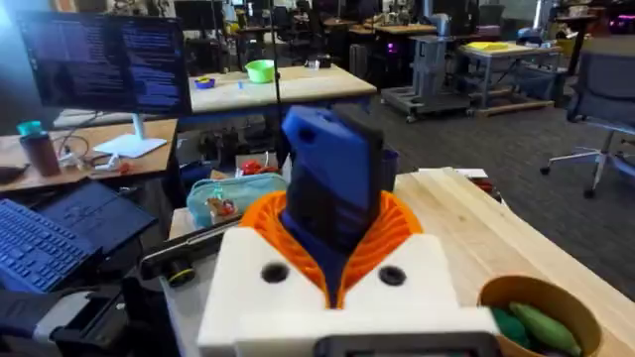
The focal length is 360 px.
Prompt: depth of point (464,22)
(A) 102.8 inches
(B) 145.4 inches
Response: (B) 145.4 inches

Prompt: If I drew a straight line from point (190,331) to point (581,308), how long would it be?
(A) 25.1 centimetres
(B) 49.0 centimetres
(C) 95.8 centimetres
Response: (B) 49.0 centimetres

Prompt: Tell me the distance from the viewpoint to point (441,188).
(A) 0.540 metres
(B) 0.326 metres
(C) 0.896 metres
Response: (C) 0.896 metres

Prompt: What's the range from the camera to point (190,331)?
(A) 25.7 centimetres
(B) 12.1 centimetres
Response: (A) 25.7 centimetres

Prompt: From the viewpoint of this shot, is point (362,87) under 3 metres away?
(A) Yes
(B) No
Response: (A) Yes

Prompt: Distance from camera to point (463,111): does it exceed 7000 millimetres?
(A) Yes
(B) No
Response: (B) No

